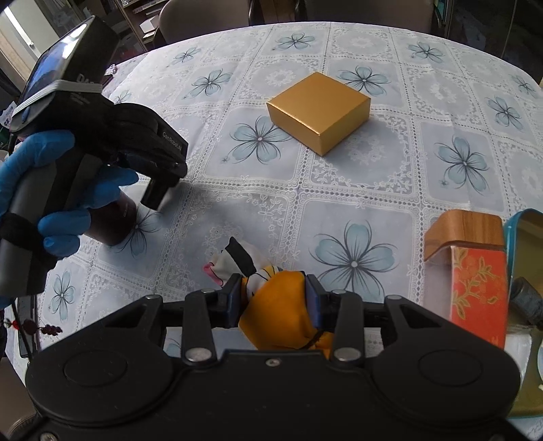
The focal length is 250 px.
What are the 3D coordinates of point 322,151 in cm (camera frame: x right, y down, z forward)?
(5.2, -7.5, 26.3)

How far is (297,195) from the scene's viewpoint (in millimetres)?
259

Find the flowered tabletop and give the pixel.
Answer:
[441, 95]

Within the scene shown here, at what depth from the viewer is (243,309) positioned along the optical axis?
12.5 cm

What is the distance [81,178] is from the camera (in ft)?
0.48

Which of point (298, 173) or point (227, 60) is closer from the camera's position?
point (298, 173)

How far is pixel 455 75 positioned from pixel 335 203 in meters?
0.34

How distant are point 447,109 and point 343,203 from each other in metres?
0.23

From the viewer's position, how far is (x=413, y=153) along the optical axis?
253 millimetres

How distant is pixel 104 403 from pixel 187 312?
46mm

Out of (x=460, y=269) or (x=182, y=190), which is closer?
(x=460, y=269)

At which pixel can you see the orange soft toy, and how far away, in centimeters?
(282, 312), 11.8 centimeters

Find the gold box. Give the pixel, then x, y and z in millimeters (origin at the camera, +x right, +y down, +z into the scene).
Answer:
(319, 110), at (50, -120, 255)

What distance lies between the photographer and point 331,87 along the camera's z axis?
0.27 m

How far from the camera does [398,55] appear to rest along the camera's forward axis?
0.34 metres

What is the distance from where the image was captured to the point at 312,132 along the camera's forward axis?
0.813ft

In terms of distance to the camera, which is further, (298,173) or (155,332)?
(298,173)

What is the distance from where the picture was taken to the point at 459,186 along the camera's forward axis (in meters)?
0.23

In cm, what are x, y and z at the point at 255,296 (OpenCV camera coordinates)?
(-0.9, 3.9, 12.7)

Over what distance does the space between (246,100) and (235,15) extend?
810 mm
